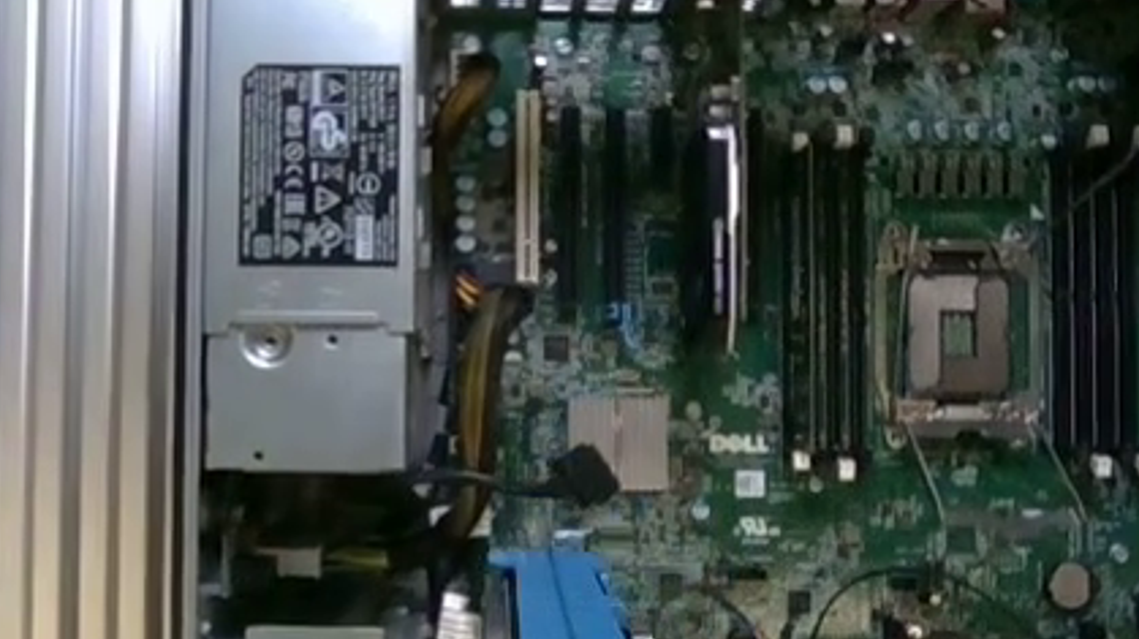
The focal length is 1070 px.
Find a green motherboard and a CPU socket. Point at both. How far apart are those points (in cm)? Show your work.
Green motherboard: at (903, 398), depth ~ 48.3 cm
CPU socket: at (958, 303), depth ~ 48.5 cm
Gap in the image plane ~ 5.1 cm
Depth gap = 48.5 - 48.3 = 0.2 cm
Straight-line distance = sqrt(gap in the image plane**2 + depth gap**2) = sqrt(5.1**2 + 0.2**2) = 5.1 cm
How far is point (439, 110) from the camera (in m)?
0.424
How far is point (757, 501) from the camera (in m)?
0.485
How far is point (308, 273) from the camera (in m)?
0.337
